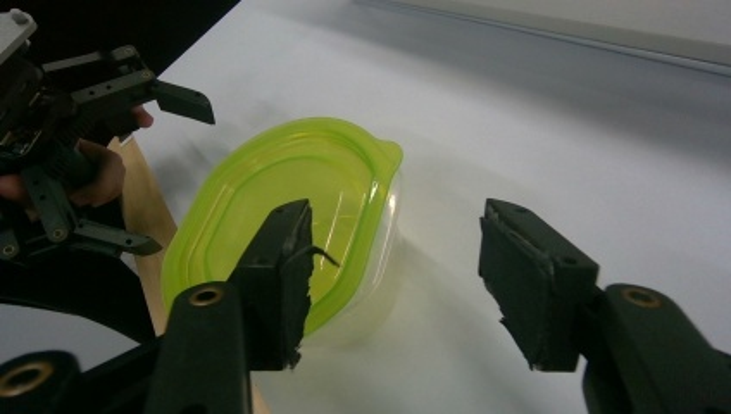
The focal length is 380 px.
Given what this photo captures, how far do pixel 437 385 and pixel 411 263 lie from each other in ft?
0.185

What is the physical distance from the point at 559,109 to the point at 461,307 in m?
0.114

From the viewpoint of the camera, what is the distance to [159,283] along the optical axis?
0.288 metres

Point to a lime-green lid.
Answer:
(285, 173)

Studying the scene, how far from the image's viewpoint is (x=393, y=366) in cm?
16.5

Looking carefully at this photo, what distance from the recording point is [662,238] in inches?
5.64

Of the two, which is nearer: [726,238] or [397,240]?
[726,238]

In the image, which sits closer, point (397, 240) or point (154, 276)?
point (397, 240)

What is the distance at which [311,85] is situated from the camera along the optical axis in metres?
0.302

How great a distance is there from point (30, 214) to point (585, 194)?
11.41 inches

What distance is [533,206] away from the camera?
173mm

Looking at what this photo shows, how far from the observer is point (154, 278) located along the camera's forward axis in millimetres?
295

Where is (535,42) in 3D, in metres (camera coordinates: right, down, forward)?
(0.100, -0.097, 0.220)

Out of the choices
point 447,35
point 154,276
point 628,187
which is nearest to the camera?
point 628,187

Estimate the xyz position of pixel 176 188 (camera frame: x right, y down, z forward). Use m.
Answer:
(-0.157, -0.015, 0.312)

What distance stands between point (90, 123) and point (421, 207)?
213 mm

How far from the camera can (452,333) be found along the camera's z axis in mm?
161

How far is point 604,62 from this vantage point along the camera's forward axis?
0.193 m
